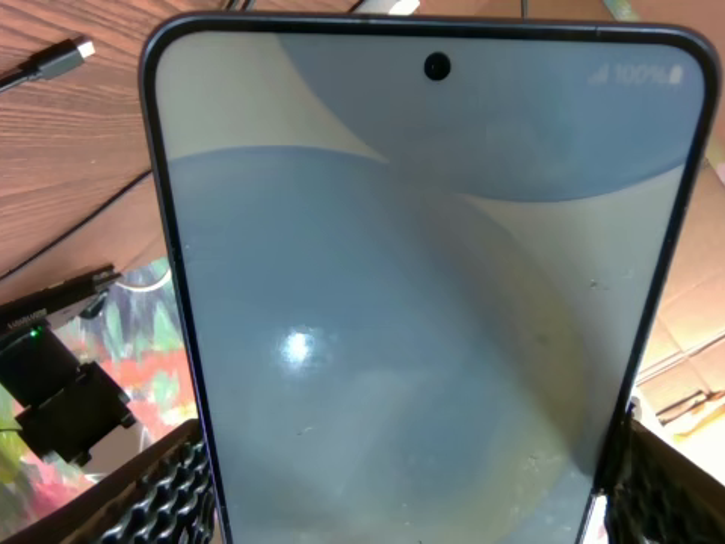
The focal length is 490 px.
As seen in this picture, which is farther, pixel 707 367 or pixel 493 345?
pixel 707 367

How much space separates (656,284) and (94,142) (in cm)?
35.9

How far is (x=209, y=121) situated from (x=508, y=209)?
1.70 inches

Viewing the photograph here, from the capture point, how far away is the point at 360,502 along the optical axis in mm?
94

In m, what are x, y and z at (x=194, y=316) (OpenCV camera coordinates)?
(-0.027, 0.007, 0.080)

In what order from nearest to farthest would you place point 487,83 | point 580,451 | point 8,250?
point 487,83
point 580,451
point 8,250

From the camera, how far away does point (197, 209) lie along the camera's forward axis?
7.3 cm

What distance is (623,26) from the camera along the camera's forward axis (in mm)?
60

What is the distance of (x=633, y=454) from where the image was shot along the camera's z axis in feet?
0.25

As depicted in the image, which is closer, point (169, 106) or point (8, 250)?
point (169, 106)

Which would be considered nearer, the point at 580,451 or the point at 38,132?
the point at 580,451

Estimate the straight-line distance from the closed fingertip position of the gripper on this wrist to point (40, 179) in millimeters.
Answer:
334

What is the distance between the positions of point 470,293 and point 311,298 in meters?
0.03

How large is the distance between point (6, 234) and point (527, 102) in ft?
1.36

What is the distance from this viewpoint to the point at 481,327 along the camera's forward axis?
78 millimetres

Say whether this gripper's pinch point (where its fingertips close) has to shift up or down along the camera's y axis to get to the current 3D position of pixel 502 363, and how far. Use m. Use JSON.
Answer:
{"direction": "up", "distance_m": 0.019}

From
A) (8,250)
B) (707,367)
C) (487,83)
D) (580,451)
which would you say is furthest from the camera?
(707,367)

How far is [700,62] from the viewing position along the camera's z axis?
6.0 centimetres

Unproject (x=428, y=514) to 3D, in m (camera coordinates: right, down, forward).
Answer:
(0.013, 0.047, 0.095)

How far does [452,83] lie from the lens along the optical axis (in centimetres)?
6.3

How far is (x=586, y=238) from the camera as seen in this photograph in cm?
7.0

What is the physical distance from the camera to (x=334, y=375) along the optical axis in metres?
0.08

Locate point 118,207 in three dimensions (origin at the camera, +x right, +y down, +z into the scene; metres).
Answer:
(-0.230, -0.061, 0.477)

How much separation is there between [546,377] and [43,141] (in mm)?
321

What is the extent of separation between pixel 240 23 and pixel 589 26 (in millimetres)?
44

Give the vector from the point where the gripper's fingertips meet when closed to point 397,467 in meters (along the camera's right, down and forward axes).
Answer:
(0.002, 0.002, -0.005)

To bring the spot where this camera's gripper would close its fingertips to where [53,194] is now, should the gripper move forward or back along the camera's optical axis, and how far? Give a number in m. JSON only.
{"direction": "forward", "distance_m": 0.269}
